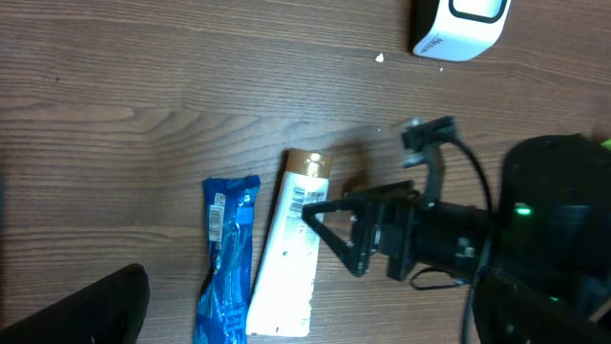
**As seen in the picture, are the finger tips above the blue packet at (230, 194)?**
no

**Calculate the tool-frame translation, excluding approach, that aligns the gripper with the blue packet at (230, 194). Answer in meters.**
left: 0.08 meters; down: 0.09 meters

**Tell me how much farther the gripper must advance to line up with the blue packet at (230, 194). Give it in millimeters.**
roughly 205 millimeters

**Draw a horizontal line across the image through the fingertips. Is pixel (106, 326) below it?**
yes

